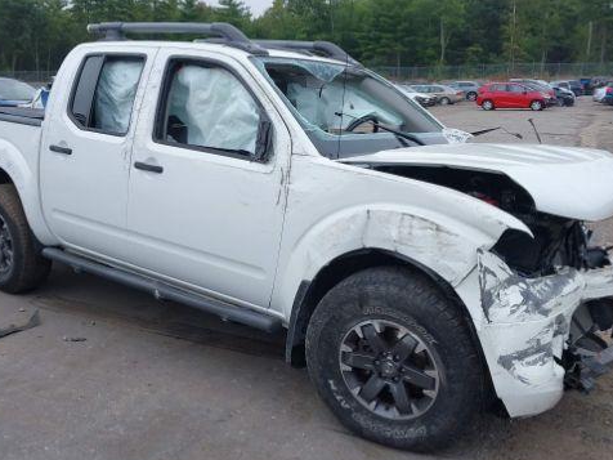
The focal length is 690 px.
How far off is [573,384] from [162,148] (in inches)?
101

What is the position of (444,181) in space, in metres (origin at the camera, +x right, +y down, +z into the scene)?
(0.73, -0.26, 3.66)

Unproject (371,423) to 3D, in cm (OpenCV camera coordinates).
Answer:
(32, 94, 338)

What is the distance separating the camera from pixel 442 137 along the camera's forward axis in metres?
4.61

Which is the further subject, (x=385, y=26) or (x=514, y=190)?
(x=385, y=26)

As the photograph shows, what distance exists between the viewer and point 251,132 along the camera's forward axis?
12.7 feet

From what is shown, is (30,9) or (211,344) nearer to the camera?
(211,344)

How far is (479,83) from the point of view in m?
61.8

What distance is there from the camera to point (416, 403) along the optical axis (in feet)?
10.8

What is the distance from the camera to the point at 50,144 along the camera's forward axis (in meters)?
4.82

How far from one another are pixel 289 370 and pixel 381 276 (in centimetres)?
128

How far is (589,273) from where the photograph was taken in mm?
3657

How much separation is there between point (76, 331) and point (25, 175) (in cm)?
123

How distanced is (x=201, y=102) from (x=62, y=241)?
166 cm

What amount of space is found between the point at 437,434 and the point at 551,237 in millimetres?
1101

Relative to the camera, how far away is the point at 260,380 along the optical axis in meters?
4.14

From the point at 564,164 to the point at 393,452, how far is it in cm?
163

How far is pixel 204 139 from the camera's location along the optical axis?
4058mm

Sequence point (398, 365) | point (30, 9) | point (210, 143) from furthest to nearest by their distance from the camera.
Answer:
point (30, 9), point (210, 143), point (398, 365)

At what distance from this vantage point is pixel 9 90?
15881 millimetres

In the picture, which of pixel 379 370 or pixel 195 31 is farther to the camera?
pixel 195 31

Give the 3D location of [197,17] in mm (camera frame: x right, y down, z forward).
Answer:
(-11625, -22698, 73273)

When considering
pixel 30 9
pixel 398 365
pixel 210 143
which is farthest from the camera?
pixel 30 9
